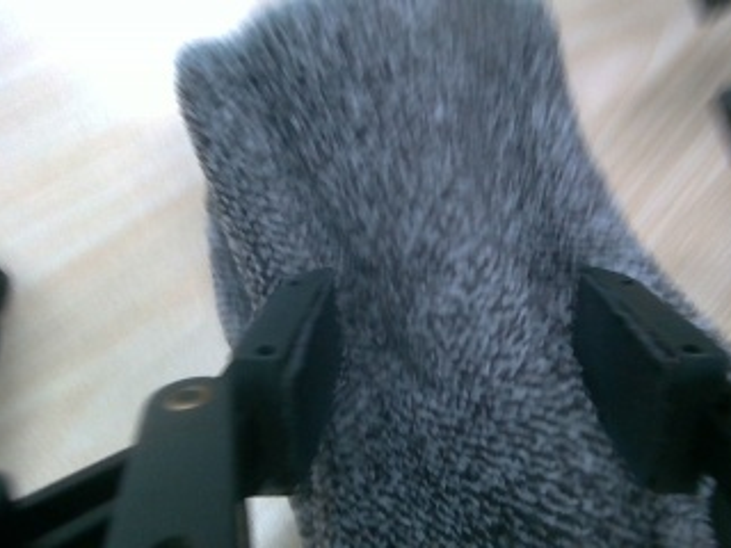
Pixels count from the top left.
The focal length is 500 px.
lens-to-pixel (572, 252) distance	4.4 inches
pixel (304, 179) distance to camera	4.5 inches
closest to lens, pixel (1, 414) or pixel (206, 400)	pixel (206, 400)
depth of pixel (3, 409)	4.7 inches
